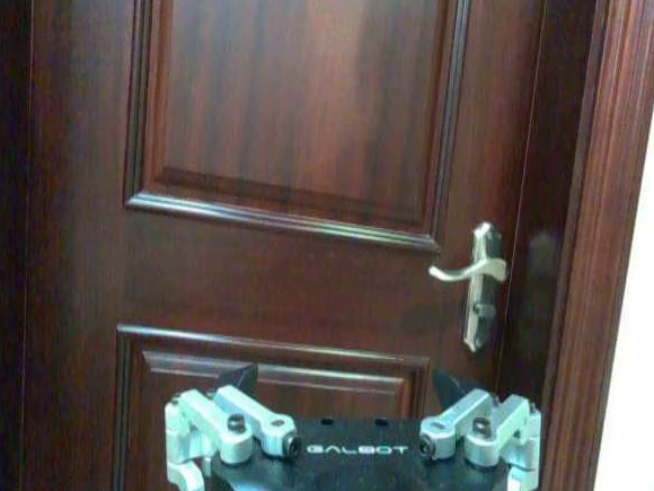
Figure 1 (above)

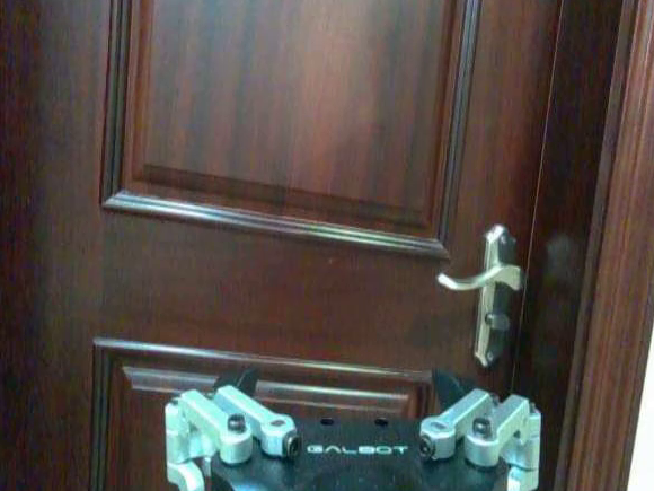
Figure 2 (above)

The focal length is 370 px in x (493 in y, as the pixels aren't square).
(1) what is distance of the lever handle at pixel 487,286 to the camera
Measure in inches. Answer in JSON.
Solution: {"value_in": 20.2}
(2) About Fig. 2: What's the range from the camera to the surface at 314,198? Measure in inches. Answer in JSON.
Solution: {"value_in": 19.5}
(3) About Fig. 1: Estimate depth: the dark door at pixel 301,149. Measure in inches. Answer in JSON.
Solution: {"value_in": 21.1}
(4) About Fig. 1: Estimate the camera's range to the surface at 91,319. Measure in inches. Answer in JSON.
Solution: {"value_in": 20.7}
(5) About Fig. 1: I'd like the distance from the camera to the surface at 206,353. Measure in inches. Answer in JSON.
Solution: {"value_in": 21.4}
